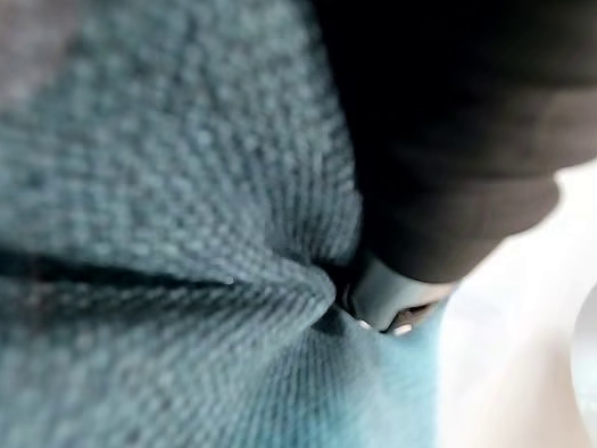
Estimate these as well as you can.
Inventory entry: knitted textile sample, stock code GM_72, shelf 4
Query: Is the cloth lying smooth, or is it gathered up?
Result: It is gathered into folds that converge near the tip of the dark object.
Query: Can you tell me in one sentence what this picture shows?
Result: A close-up of a teal-blue knitted fabric drawn into folds beside a dark, ribbed object with a metallic-looking tip, with a bright, pale area on the right.
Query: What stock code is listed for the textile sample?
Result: The stock code listed is GM_72.
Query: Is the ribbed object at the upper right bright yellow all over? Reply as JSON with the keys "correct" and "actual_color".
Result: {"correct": false, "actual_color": "black or very dark brown, with a lighter grey tip"}
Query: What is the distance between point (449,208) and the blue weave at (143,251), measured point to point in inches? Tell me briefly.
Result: I get 2 inches.
